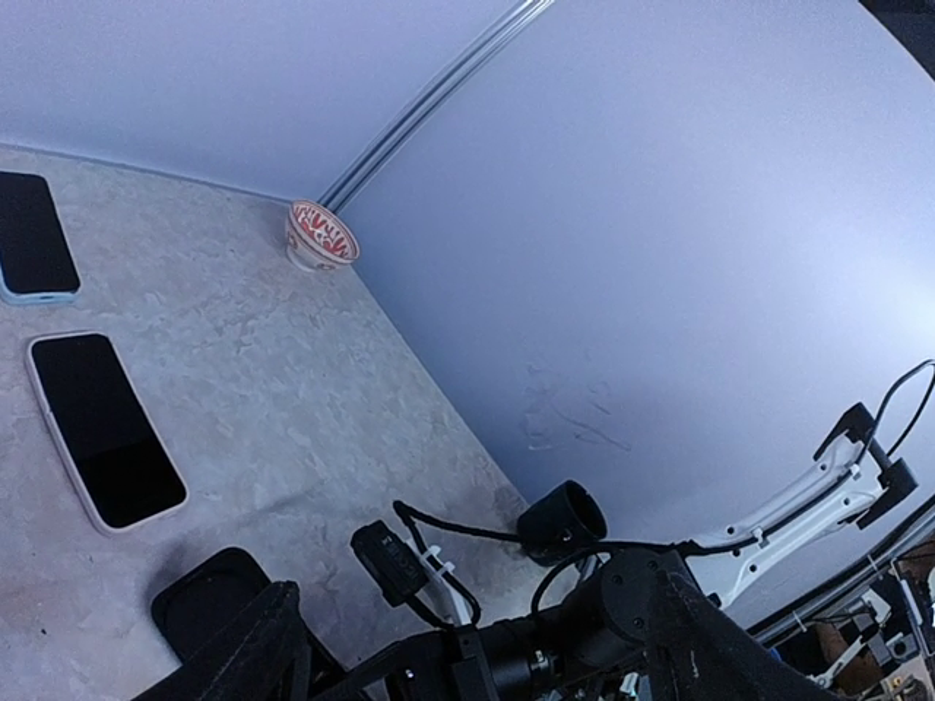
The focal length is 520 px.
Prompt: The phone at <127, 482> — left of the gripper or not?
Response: Yes.

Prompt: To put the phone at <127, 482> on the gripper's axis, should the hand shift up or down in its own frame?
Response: Down.

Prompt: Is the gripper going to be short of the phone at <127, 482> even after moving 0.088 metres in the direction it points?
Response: Yes.

